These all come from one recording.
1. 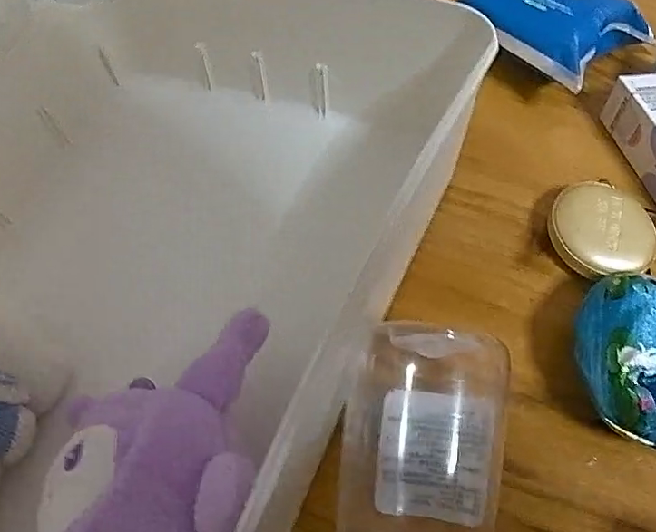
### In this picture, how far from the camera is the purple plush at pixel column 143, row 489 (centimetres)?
15.6 centimeters.

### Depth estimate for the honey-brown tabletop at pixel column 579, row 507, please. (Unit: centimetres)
19.8 centimeters.

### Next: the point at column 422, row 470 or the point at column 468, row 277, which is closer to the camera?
The point at column 422, row 470.

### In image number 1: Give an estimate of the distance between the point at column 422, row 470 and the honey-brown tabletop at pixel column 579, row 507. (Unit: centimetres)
8.2 centimeters.

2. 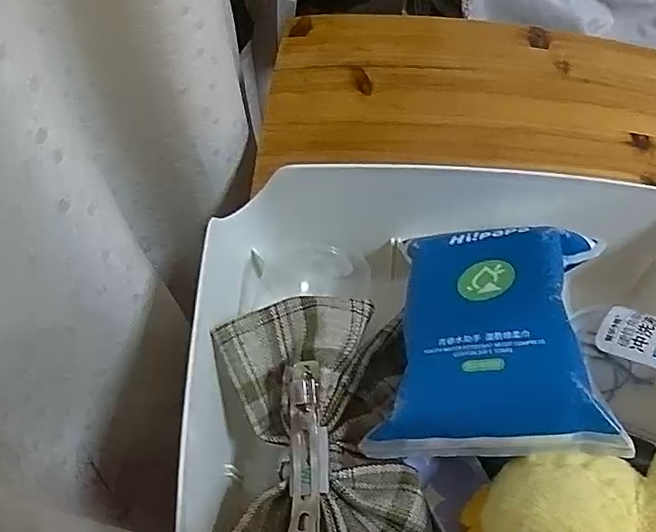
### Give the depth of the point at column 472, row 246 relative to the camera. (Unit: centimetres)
24.3 centimeters.

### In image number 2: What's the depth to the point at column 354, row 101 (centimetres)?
38.2 centimeters.

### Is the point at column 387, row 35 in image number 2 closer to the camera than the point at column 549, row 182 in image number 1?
Nope.

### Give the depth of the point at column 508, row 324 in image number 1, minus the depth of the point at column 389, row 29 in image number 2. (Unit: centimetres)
-19.2 centimeters.

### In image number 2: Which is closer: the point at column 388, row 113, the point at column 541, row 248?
The point at column 541, row 248.

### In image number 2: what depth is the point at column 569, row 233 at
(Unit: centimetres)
23.8 centimeters.

